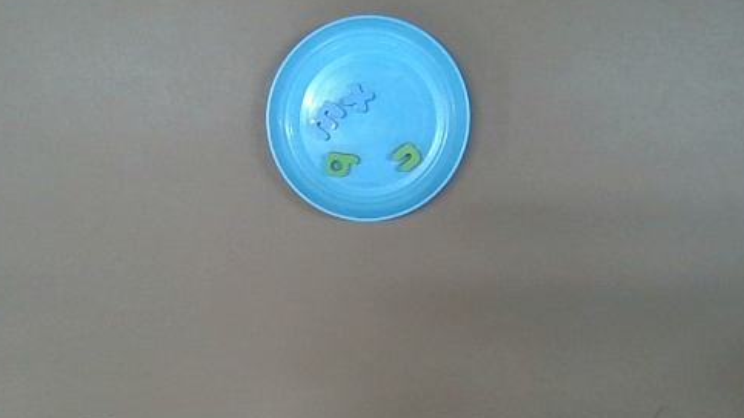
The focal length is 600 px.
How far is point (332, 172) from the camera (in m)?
0.612
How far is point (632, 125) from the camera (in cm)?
60.1
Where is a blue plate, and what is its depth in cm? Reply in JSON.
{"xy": [366, 108], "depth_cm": 60.1}
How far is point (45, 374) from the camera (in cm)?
67.0
